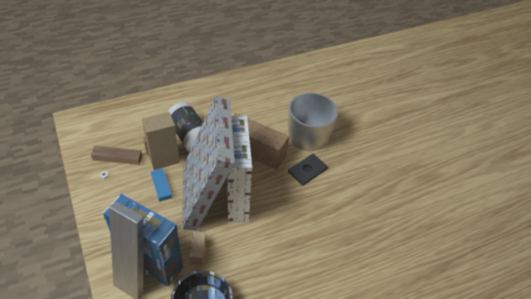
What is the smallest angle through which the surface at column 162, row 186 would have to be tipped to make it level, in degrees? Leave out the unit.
0
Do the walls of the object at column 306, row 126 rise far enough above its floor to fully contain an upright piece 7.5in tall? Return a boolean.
false
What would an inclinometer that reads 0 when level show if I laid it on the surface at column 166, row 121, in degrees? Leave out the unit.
0
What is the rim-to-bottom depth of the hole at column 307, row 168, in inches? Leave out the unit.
0.4
